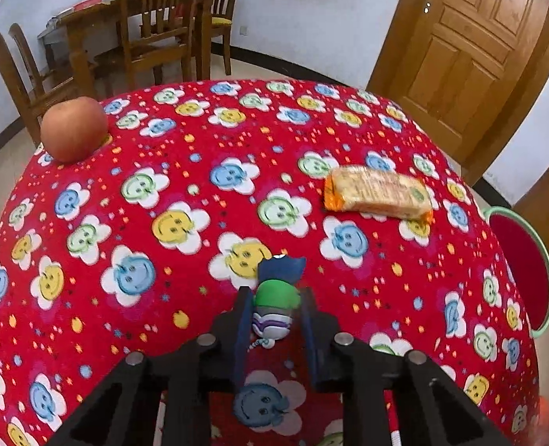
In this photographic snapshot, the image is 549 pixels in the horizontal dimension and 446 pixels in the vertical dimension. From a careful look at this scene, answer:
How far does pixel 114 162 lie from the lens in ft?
0.590

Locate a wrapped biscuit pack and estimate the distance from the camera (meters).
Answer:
(378,194), 0.167 meters

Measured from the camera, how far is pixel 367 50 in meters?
1.180

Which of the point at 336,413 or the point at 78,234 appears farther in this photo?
the point at 78,234

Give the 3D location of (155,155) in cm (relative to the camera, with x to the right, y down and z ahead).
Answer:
(-10.4, -6.0, 18.9)

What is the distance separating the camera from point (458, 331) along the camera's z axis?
0.427 feet

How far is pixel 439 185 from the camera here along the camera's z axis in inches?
8.81

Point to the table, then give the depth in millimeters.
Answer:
(85,326), 103 millimeters

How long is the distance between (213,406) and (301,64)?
193.1 centimetres

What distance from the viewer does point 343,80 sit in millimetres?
1428

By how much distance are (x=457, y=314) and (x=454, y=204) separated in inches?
5.05

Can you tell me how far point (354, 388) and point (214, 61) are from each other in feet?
7.370

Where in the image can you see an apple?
(74,129)

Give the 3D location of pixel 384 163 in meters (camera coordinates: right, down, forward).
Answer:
(0.112, -0.062, 0.225)

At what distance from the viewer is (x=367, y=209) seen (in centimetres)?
17.1

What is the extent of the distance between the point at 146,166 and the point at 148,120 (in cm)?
8.3

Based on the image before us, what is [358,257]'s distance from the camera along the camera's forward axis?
157 millimetres

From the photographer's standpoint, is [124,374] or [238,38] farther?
[238,38]

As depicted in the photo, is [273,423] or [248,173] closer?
[273,423]

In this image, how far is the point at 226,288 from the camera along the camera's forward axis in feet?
0.438
